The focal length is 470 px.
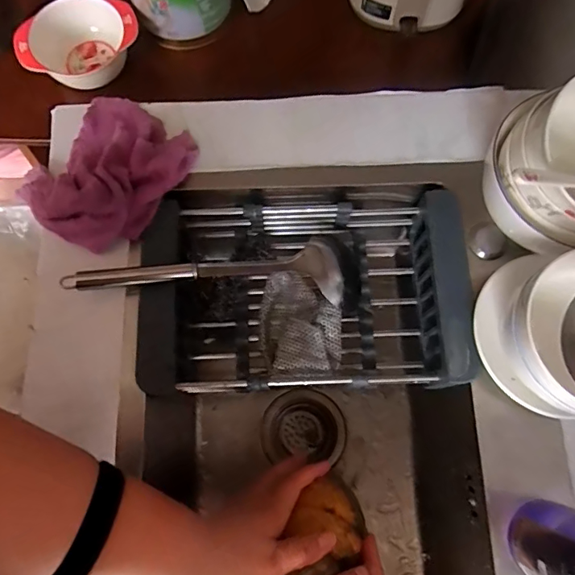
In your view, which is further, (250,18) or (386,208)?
(250,18)

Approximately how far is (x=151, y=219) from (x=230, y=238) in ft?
0.372

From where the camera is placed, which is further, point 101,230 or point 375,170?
point 375,170

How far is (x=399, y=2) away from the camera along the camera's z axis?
1.945 ft

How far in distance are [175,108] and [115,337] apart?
0.858ft

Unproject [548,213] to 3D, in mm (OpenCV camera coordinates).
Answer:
(217, -61, 393)

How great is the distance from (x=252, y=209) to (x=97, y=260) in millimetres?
166

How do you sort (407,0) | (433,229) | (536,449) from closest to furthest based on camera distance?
1. (536,449)
2. (433,229)
3. (407,0)

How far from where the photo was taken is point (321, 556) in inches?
15.45

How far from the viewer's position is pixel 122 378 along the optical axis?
0.445m

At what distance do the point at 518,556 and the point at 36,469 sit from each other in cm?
37.2

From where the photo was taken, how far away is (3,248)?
2.063ft

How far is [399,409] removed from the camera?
2.102 ft

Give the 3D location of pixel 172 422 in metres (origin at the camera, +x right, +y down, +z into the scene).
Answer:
(-0.182, 0.214, 0.754)

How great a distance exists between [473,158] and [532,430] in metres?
0.284

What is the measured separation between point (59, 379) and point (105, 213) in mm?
162

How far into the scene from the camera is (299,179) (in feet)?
1.666

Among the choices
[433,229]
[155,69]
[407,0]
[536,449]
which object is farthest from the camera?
[155,69]

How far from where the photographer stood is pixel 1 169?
97.1cm

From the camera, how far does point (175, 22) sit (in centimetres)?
58.5

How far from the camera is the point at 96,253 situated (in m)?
0.479

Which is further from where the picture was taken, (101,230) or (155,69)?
(155,69)

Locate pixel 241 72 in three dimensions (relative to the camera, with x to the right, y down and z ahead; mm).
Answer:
(-65, -301, 665)
